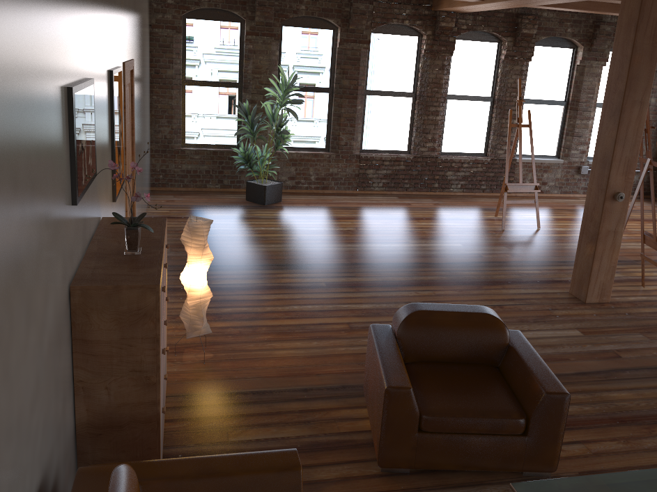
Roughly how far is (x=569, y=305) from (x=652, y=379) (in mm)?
1446

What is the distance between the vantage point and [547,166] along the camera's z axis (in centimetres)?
1126

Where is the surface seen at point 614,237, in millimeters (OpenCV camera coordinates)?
(2884, -86, 6215)

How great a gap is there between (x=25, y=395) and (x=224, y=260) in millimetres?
4808

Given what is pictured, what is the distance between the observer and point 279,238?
25.7 ft

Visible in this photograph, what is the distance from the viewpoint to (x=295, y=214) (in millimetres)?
8967

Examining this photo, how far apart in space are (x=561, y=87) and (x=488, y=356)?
27.7 ft

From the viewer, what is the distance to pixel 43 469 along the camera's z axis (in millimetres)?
2395

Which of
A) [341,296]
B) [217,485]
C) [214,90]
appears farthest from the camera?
[214,90]

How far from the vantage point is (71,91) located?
8.96ft

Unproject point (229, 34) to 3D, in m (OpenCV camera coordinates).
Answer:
(-1.55, -3.32, 9.51)

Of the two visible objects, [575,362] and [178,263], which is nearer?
[575,362]

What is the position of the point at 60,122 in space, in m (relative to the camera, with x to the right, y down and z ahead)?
(-1.14, -0.53, 2.60)

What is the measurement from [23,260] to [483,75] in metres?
9.84

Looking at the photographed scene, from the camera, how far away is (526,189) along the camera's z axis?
9016 millimetres

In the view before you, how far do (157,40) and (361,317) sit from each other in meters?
5.85

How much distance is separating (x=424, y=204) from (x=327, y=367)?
583cm

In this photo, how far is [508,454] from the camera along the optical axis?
3.61 metres

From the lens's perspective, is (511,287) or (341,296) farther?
(511,287)

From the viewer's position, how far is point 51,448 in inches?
99.6

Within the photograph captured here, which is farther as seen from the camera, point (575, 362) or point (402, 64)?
point (402, 64)

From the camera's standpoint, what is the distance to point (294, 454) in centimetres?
284

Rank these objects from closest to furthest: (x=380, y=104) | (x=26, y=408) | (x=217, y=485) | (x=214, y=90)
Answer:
(x=26, y=408) < (x=217, y=485) < (x=214, y=90) < (x=380, y=104)
